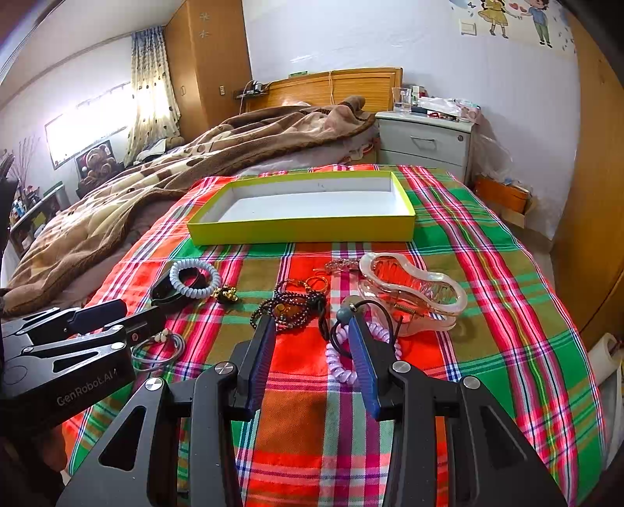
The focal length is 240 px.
Query: Tell me by how much point x=253, y=86 is farther from the camera than point x=137, y=198. Reply in plain English.
Result: Estimated 99.3 centimeters.
Query: Which is more close to camera, point x=340, y=351 or point x=425, y=389? Reply in plain English.
Result: I'd say point x=425, y=389.
Query: Report the depth value at point x=122, y=179. Reply in plain English.
Result: Maybe 92.3 centimeters.
Query: Tell me how far into the scene point x=461, y=169 sits, measured from the camera. Reply in plain English.
Result: I'd say 73.4 centimeters.
